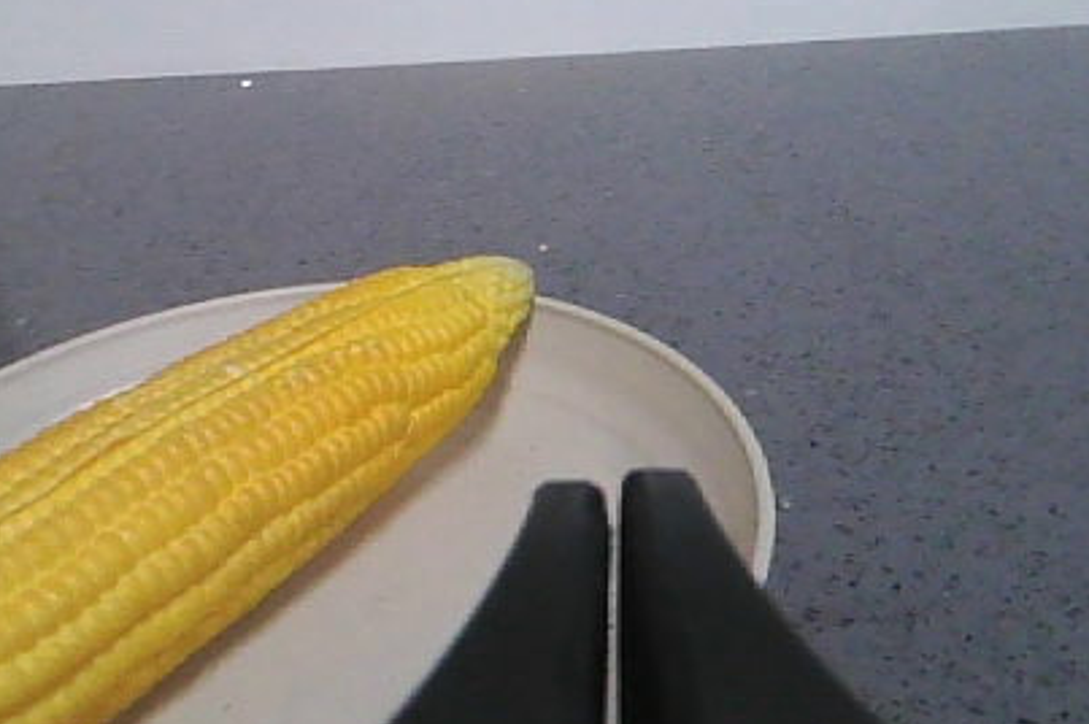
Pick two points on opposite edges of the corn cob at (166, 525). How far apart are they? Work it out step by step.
True size ≈ 5.0 cm
Opposite edges: (88, 408), (231, 622)
Size in pixels = √((231 − 88)² + (622 − 408)²) = 257 px
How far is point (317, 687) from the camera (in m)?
0.245
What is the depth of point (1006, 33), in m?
0.623
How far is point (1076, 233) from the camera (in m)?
0.427
